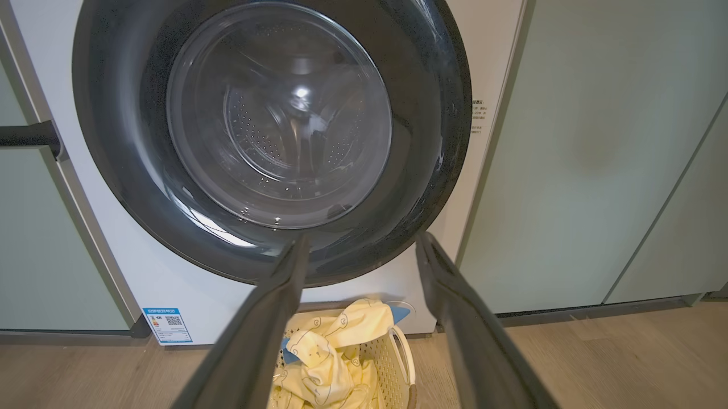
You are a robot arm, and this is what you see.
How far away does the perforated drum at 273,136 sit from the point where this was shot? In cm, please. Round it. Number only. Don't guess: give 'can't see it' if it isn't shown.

40

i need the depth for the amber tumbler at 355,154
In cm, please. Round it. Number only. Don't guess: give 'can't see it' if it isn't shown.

can't see it

